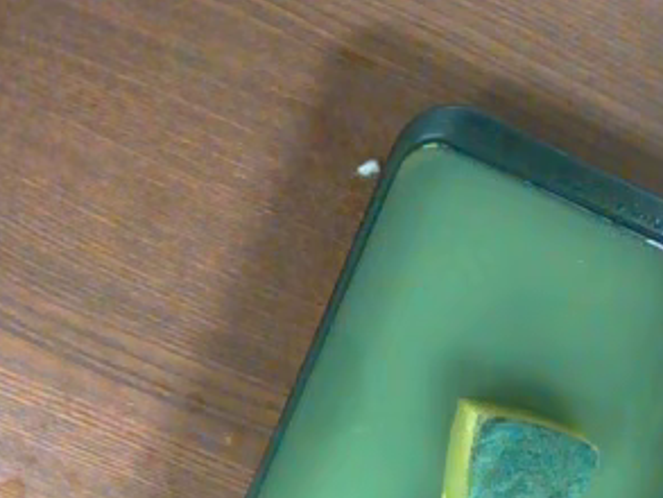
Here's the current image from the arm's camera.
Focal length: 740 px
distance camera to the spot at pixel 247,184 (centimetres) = 31.5
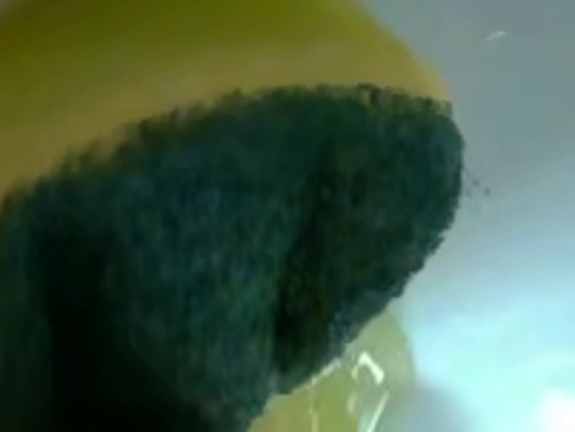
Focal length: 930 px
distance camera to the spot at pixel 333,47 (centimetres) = 9.1
